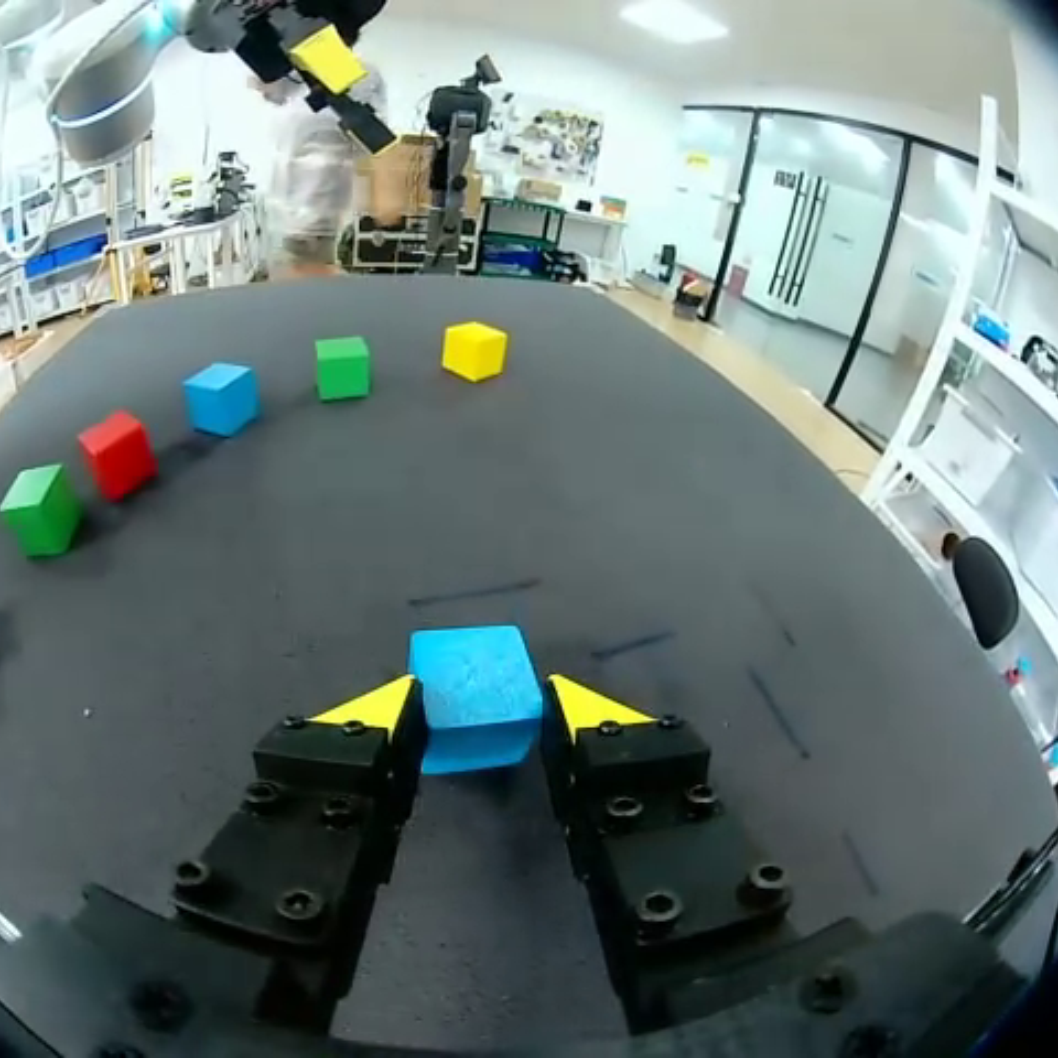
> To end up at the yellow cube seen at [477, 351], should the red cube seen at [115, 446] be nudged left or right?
right
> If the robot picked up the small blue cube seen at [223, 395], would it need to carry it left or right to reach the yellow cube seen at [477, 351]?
right
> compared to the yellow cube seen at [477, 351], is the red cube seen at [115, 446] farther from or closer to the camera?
closer
